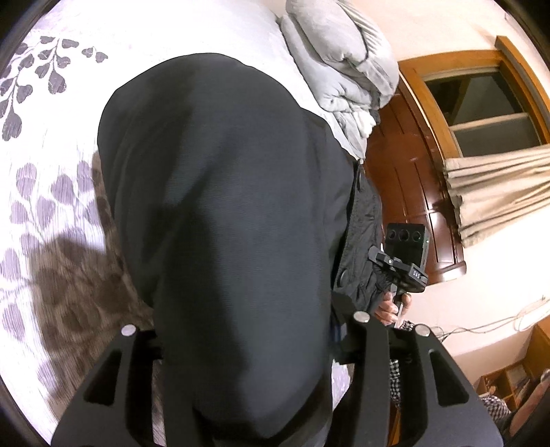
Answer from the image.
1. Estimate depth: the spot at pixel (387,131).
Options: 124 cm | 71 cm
124 cm
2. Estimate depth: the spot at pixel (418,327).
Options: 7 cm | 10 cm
7 cm
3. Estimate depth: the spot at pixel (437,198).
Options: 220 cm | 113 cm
113 cm
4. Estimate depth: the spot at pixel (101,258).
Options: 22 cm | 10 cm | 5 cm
10 cm
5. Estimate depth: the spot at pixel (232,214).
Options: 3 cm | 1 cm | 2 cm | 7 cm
7 cm
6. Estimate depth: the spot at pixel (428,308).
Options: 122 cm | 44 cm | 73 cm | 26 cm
122 cm
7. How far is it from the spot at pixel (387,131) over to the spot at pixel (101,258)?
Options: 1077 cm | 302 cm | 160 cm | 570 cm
160 cm
